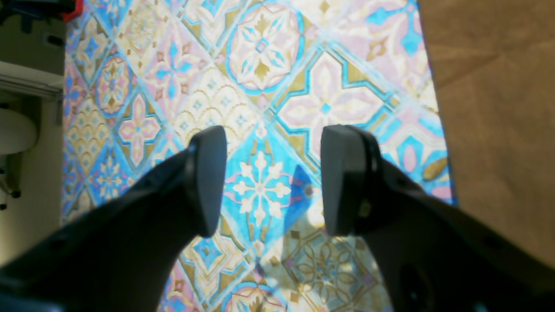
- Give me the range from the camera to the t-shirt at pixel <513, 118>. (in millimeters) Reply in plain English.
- About 148 mm.
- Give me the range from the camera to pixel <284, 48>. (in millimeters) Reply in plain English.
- About 233 mm.
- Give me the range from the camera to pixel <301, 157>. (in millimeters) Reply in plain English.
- About 219 mm.
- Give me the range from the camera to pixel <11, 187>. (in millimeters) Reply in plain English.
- About 2137 mm.
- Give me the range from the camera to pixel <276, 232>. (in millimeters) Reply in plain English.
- About 228 mm.
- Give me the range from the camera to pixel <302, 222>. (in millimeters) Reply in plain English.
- About 215 mm.
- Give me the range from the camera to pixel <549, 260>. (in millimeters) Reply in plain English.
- Roughly 136 mm from the viewpoint.
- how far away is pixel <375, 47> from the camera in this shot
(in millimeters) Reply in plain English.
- Roughly 193 mm from the viewpoint.
